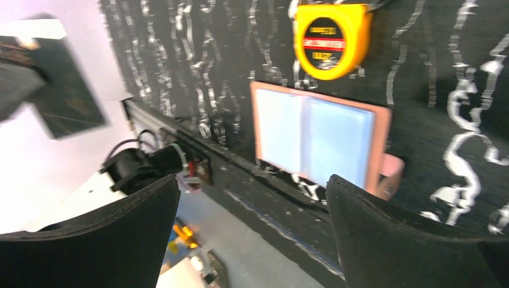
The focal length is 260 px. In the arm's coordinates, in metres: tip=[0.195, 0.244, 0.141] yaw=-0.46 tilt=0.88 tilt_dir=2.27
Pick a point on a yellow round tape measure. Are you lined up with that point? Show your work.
Yellow round tape measure: at (333, 25)
Where the gripper would land, going straight down: (358, 117)
Error right in the picture ≈ -0.028 m
Error up in the picture ≈ 0.070 m
Picture right, in the arm's axes = (cos(yaw), sin(yaw)) = (cos(-0.46), sin(-0.46)) = (0.896, -0.444)
Picture up, in the arm's axes = (-sin(yaw), cos(yaw)) = (0.444, 0.896)
Move = error right * picture right + error up * picture up = -0.028 * (0.896, -0.444) + 0.070 * (0.444, 0.896) = (0.006, 0.075) m
Target = tip + move = (0.195, 0.244) + (0.006, 0.075) = (0.201, 0.319) m
Distance to move = sqrt(0.006^2 + 0.075^2) = 0.075 m
Lined up (within 0.02 m)? 0.075 >= 0.02, so no
